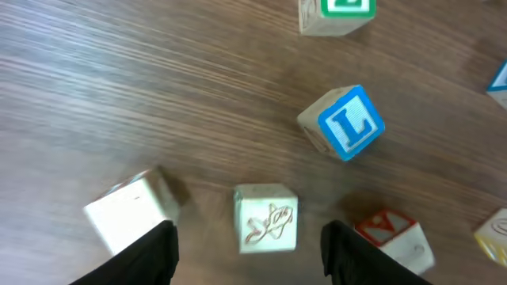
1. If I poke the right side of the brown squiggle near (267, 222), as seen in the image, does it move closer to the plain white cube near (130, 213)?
yes
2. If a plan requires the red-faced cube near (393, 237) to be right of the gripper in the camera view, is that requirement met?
yes
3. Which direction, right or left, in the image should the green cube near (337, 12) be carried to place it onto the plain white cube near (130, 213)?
left
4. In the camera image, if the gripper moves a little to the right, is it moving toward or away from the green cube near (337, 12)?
toward
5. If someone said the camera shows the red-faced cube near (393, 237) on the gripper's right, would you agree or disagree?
agree
